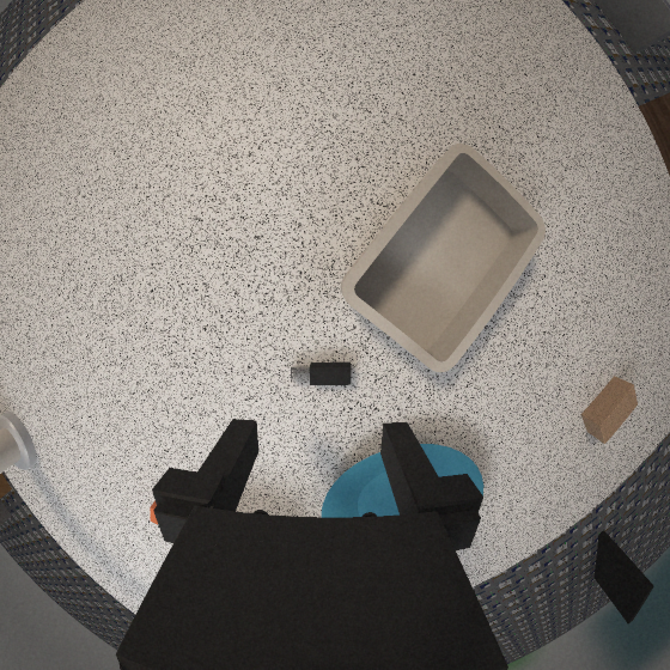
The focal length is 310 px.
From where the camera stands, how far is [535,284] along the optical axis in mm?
238

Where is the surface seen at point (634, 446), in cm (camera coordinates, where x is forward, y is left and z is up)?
(28.0, -44.2, -16.5)

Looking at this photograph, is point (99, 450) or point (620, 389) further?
point (99, 450)

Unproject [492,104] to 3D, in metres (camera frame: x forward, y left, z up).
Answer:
(0.205, -0.146, 0.214)

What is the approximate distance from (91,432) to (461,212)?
1.425ft

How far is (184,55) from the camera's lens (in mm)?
190

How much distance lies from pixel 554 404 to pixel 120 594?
2.493ft

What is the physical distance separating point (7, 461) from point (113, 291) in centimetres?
31.8

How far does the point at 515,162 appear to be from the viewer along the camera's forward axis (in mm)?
216

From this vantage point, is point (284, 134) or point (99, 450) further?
point (99, 450)

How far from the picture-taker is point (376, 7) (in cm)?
18.3

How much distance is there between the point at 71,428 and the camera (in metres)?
0.262

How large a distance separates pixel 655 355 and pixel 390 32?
49.5 centimetres

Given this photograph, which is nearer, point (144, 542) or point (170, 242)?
point (170, 242)

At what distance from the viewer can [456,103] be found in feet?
0.677

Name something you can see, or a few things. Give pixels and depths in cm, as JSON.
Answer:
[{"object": "box", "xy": [609, 409], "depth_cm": 23.3}, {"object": "plug", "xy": [323, 373], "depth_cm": 23.5}, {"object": "tray", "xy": [445, 259], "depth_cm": 23.1}]

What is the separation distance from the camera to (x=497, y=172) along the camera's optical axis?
0.181 m

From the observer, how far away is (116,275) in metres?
0.232
